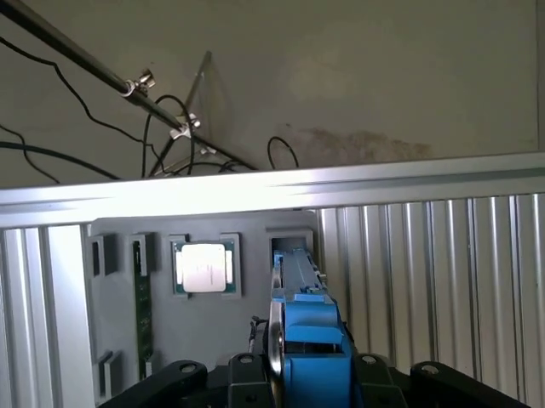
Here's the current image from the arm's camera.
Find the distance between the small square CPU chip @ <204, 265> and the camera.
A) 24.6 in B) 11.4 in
B
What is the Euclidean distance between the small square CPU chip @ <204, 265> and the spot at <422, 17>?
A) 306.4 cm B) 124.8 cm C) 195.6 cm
B
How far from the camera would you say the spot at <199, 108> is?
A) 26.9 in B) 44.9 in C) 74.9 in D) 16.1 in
B
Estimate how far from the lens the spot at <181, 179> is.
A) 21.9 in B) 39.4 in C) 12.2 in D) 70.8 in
C
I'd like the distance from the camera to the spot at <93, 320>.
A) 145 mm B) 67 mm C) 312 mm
C
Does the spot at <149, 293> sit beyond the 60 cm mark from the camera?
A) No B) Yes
A
